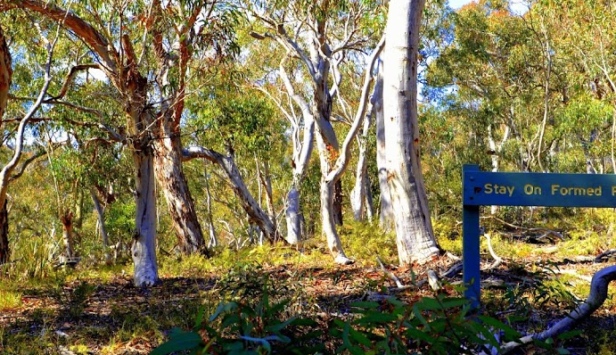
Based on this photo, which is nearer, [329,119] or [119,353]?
[119,353]

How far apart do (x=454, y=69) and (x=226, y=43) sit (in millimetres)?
13923

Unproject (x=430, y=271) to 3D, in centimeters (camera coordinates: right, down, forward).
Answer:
(99, 76, 535)

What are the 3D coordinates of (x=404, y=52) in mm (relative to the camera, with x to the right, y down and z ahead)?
(1109, -1440, 7743)

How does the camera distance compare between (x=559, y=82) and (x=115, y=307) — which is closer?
(x=115, y=307)

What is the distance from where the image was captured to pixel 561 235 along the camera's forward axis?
10.1 metres

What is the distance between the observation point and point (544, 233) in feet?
34.4

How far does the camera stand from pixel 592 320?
443 cm

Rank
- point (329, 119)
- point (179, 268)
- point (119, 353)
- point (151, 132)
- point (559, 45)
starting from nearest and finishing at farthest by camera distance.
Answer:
point (119, 353)
point (151, 132)
point (179, 268)
point (329, 119)
point (559, 45)

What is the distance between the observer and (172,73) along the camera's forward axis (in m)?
9.18

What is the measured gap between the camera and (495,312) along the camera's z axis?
4.50m

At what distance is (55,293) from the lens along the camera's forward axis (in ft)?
22.4

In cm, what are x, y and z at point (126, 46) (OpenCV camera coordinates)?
(-205, -147, 755)

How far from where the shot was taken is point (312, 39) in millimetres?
13052

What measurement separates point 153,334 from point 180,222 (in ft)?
21.4

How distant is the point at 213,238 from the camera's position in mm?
24944

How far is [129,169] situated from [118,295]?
29.7 ft

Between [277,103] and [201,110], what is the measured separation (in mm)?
6735

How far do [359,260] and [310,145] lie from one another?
731cm

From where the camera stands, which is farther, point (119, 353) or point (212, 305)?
point (212, 305)

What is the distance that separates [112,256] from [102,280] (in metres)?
5.40

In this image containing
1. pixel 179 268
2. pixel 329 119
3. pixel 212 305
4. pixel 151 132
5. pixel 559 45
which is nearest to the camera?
pixel 212 305

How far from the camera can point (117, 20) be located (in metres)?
8.16
